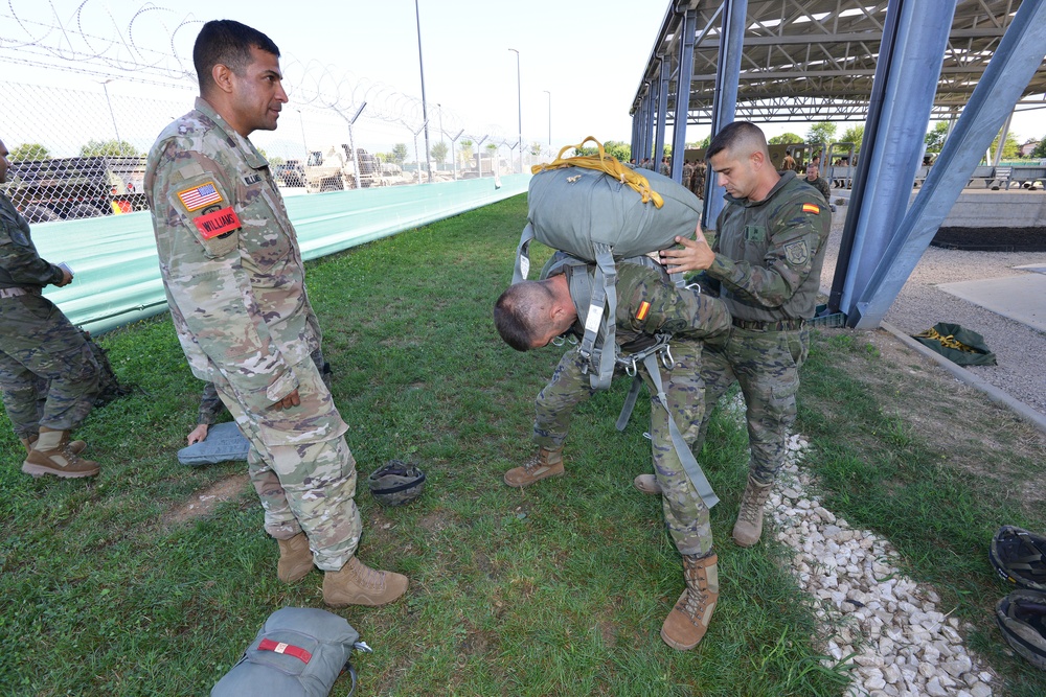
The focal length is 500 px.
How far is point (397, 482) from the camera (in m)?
2.873
